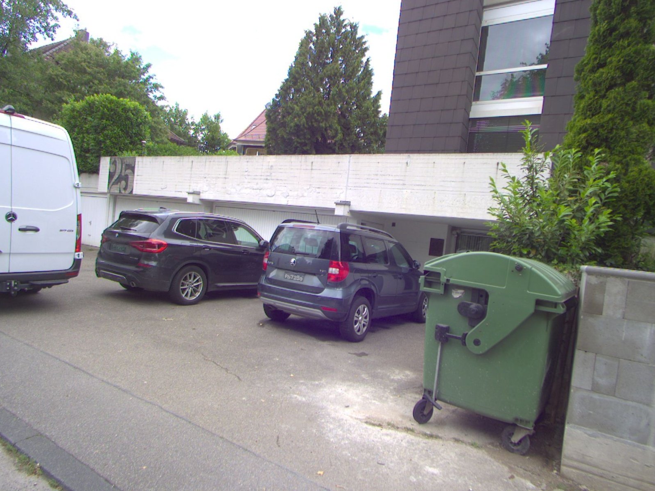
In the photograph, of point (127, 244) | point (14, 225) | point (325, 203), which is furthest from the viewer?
point (325, 203)

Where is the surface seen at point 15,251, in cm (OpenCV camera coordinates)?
(-415, 7, 539)

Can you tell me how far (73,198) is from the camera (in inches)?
237

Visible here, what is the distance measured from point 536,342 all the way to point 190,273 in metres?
5.88

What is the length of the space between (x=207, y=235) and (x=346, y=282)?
3.32 metres

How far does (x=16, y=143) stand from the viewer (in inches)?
212

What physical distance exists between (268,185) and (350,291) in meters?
6.39

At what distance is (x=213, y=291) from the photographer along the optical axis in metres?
7.78

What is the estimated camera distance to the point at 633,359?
2589 millimetres

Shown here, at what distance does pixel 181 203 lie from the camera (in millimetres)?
14099

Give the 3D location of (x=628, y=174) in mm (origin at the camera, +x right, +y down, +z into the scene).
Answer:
(3191, -726, 4290)

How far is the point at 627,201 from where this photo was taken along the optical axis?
13.7ft

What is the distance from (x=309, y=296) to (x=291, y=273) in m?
0.55

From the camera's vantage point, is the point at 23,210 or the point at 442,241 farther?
the point at 442,241

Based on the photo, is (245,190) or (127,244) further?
(245,190)

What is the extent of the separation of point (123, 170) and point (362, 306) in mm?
12511

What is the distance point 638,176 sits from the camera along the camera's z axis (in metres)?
4.16

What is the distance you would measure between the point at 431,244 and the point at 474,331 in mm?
8220

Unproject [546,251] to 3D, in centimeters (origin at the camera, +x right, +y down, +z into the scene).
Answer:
(227, 6, 417)

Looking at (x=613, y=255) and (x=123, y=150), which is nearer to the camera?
(x=613, y=255)

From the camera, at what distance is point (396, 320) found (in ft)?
26.4

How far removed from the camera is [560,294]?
2717 millimetres

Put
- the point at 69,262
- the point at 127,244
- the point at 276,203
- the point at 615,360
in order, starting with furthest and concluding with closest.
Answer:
the point at 276,203
the point at 127,244
the point at 69,262
the point at 615,360
